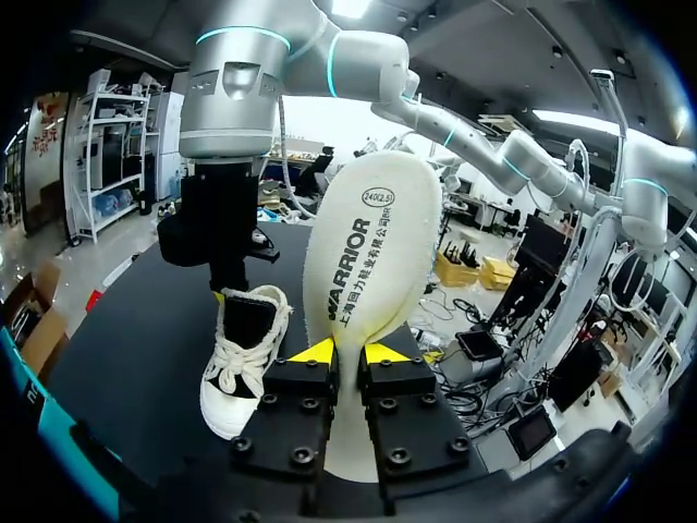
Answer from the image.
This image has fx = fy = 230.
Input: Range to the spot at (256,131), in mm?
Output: 164
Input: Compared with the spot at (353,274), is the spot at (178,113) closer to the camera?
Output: No.
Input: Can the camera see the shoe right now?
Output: Yes.
